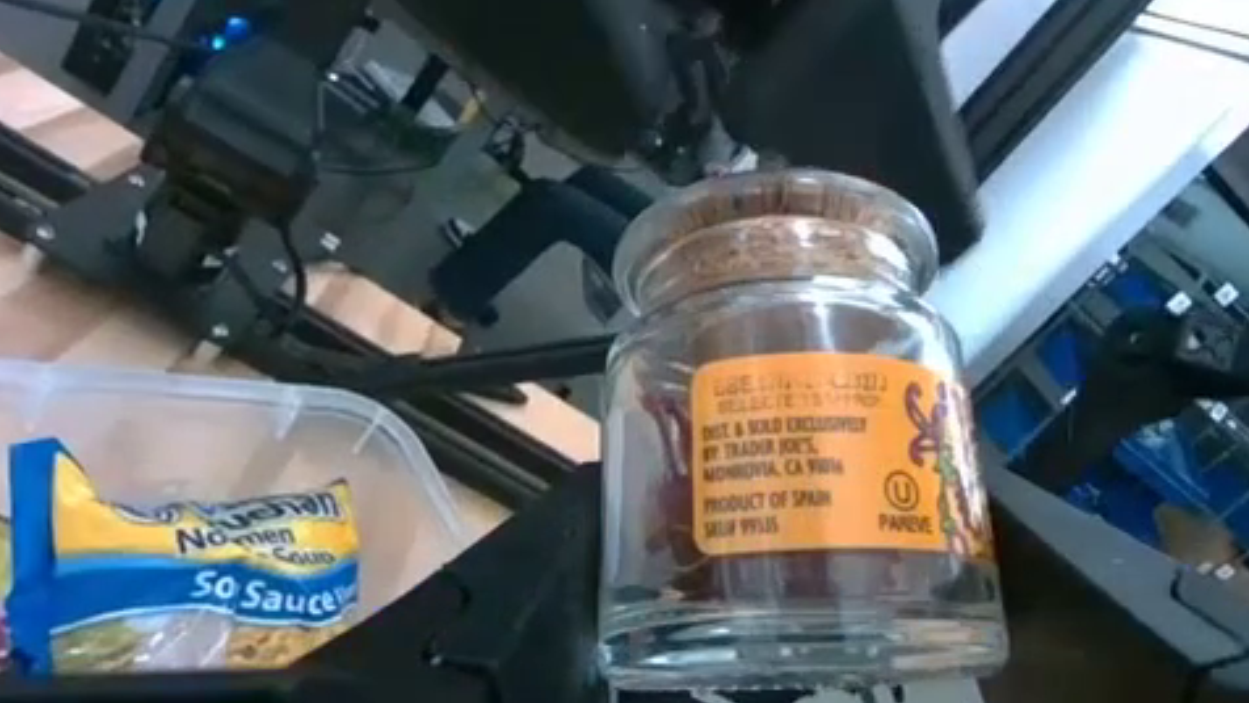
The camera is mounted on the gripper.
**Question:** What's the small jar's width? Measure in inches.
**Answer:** 1.5 inches

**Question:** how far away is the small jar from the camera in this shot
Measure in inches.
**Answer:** 2.9 inches

